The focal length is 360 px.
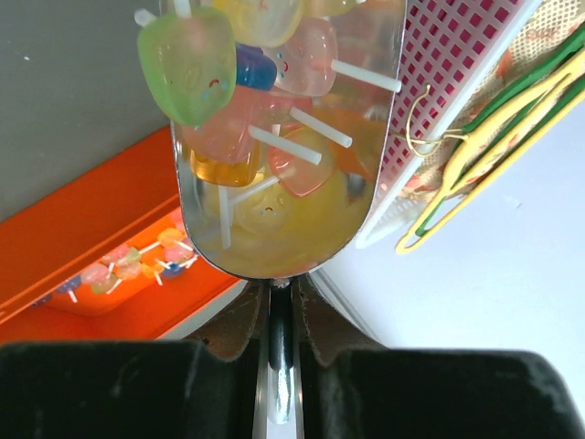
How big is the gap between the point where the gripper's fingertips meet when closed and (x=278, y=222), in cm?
3.8

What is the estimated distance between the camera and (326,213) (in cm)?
11.7

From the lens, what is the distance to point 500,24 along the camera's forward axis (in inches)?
8.37

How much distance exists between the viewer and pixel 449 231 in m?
0.571

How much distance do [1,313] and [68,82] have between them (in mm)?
133

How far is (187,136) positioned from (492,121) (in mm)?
273

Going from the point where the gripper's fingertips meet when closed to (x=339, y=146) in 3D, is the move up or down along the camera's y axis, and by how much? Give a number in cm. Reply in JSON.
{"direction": "up", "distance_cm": 4.4}

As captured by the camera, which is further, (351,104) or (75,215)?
(75,215)

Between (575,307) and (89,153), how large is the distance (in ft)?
1.889

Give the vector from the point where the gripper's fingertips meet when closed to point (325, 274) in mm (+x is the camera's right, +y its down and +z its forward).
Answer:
(81, 101, 686)

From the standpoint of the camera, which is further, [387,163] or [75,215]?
[387,163]

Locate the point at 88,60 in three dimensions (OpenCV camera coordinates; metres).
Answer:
(-0.104, -0.082, 0.180)

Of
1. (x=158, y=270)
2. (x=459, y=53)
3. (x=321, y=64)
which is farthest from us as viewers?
(x=158, y=270)

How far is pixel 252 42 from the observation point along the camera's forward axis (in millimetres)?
97

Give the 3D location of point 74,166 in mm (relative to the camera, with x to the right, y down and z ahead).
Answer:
(-136, -35, 222)

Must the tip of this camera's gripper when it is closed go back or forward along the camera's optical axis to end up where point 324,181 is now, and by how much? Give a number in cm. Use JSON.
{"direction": "back", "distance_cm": 3.4}

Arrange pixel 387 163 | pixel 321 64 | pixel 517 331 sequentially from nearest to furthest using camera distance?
pixel 321 64, pixel 387 163, pixel 517 331

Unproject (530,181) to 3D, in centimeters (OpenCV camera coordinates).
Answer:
(31.0, -5.3, 46.2)

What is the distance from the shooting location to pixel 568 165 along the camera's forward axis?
425 millimetres

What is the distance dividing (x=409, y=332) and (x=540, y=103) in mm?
503

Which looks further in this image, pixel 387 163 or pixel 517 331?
pixel 517 331

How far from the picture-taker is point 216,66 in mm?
97

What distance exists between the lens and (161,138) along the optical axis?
0.238 m

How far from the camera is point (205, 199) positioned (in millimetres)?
111

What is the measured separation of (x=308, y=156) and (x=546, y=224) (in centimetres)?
48.1

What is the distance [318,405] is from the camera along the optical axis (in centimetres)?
3.8

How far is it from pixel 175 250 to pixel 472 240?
436 mm
